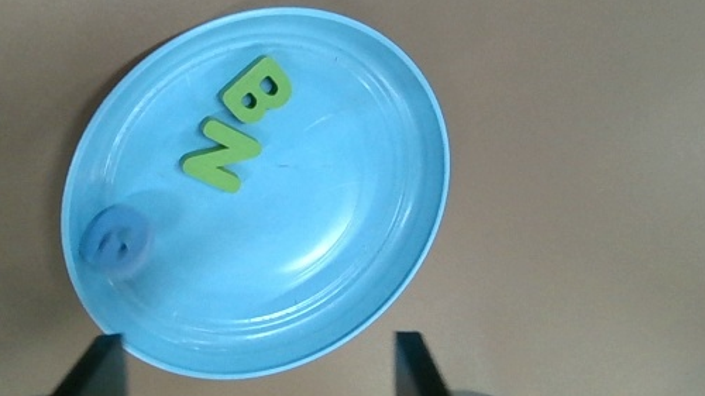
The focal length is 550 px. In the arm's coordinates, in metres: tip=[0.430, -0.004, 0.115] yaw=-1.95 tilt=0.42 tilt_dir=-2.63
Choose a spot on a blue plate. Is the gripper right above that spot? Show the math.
Blue plate: at (377, 233)
Where the gripper would land: (191, 192)
Gap right in the picture ≈ 0.103 m
Gap up in the picture ≈ -0.043 m
Picture right, in the arm's axes = (cos(yaw), sin(yaw)) = (cos(-1.95), sin(-1.95)) = (-0.370, -0.929)
Picture up, in the arm's axes = (-sin(yaw), cos(yaw)) = (0.929, -0.370)
Move = gap right * picture right + gap up * picture up = 0.103 * (-0.370, -0.929) + (-0.043) * (0.929, -0.370) = (-0.078, -0.080) m
Target = tip + move = (0.430, -0.004) + (-0.078, -0.080) = (0.352, -0.084) m
Length of the move = sqrt((-0.078)^2 + (-0.080)^2) = 0.112 m
Lined up (within 0.02 m)? 0.112 >= 0.02, so no
